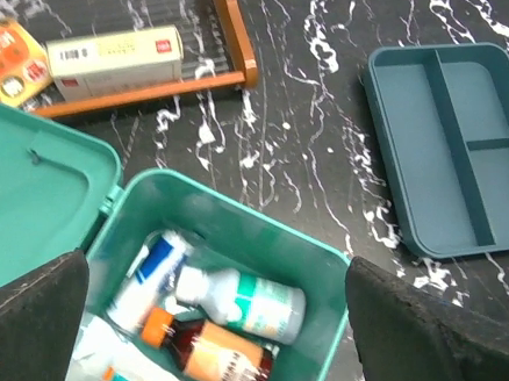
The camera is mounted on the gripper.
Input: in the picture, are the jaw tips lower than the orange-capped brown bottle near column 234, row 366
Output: No.
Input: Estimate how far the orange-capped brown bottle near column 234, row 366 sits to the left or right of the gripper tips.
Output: 0.012 meters right.
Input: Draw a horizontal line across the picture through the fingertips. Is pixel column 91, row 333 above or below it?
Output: Below.
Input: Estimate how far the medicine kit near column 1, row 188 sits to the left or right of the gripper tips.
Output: 0.155 meters left.
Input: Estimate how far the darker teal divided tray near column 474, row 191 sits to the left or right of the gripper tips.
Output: 0.240 meters right.
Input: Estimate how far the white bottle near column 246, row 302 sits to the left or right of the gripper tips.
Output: 0.022 meters right.
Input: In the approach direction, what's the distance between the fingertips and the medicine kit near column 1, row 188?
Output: 0.136 meters.
